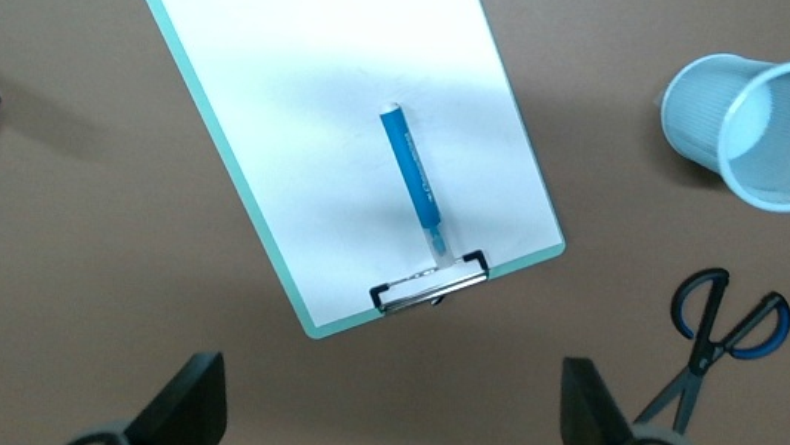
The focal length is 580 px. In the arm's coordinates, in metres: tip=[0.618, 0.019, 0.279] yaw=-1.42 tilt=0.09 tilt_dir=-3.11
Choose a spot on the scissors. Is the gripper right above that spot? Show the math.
Scissors: pixel (718, 349)
Going straight down, the gripper lands at: (421, 171)
Gap right in the image: about 0.240 m
Gap up in the image: about -0.155 m
Image right, in the arm's axes = (cos(yaw), sin(yaw)) = (cos(-1.42), sin(-1.42)) = (0.150, -0.989)
Image up, in the arm's axes = (-sin(yaw), cos(yaw)) = (0.989, 0.150)
Move = gap right * image right + gap up * image up = 0.240 * (0.150, -0.989) + (-0.155) * (0.989, 0.150) = (-0.117, -0.261) m
Target = tip + move = (0.618, 0.019) + (-0.117, -0.261) = (0.501, -0.242) m
Distance to move = sqrt((-0.117)^2 + (-0.261)^2) = 0.286 m
Lined up (within 0.02 m)? 0.286 >= 0.02, so no
